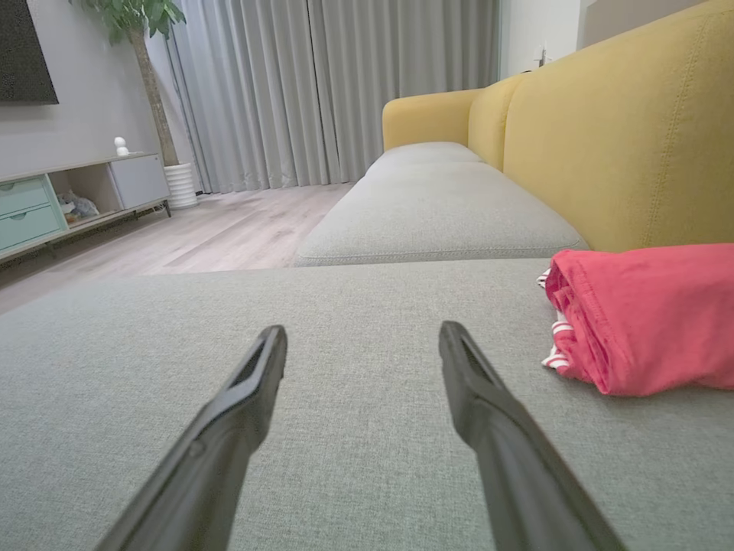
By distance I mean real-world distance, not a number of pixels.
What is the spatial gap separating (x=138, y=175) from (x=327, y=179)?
1749mm

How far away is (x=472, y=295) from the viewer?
37.3 cm

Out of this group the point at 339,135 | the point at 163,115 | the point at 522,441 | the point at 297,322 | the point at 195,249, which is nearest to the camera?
the point at 522,441

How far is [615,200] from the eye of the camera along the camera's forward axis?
635 millimetres

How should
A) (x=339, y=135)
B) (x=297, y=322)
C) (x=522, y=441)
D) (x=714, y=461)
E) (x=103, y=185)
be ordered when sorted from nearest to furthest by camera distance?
(x=522, y=441) < (x=714, y=461) < (x=297, y=322) < (x=103, y=185) < (x=339, y=135)

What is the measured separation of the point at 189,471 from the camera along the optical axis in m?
0.061

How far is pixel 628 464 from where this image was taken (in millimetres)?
192

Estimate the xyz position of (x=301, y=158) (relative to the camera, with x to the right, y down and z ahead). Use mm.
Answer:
(-659, -1166, 3871)

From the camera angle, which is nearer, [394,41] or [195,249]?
[195,249]

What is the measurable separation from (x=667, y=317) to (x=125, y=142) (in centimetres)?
345.0

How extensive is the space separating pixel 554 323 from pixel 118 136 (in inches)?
140.49

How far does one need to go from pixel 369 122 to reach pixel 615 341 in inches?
148.08

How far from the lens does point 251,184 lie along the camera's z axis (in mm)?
4019

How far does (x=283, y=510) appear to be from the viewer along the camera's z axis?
188mm

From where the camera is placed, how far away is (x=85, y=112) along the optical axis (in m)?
2.661

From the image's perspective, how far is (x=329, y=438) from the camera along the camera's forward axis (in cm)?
22.5

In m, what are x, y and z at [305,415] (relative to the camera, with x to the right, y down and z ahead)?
(-0.041, 0.093, 0.243)

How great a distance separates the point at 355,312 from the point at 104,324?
28.0 centimetres

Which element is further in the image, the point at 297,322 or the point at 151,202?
the point at 151,202

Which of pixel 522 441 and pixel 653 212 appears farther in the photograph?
pixel 653 212

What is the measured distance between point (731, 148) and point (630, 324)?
45.5 cm

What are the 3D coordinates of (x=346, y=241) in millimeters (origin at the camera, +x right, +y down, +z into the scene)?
(-39, -64, 724)

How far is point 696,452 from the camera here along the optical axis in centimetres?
19.5
